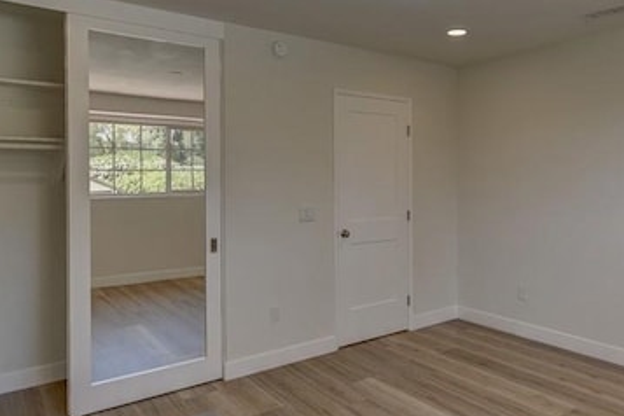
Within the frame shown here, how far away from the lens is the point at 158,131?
3.54 m

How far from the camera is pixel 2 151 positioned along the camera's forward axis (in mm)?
3687

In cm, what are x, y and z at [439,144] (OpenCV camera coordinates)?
(130, -65, 490)

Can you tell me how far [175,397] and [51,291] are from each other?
1.22m

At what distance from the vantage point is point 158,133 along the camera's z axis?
354 centimetres

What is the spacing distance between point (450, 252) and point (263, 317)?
2.13 m

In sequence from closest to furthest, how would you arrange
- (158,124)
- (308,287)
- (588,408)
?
(588,408) → (158,124) → (308,287)

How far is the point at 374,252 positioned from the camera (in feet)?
14.9

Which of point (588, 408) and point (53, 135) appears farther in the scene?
point (53, 135)

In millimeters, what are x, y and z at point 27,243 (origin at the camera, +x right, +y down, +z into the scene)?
(-1957, 243, 3800)

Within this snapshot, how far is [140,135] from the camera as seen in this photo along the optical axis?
347cm

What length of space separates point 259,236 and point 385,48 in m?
1.95

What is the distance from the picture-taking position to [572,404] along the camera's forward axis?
3.05m

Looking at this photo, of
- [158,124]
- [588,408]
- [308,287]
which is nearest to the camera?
[588,408]

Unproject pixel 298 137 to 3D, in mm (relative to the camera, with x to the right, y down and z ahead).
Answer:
(-92, -572, 4045)

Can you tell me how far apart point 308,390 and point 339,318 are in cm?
91

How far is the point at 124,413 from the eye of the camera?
3.35 metres

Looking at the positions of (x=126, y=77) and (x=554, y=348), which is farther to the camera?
(x=554, y=348)

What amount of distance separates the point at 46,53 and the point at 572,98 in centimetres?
403

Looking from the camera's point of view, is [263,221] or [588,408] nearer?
[588,408]

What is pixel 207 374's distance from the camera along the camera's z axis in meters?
3.75

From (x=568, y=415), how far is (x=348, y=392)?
4.63 ft

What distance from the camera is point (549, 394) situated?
3219 mm
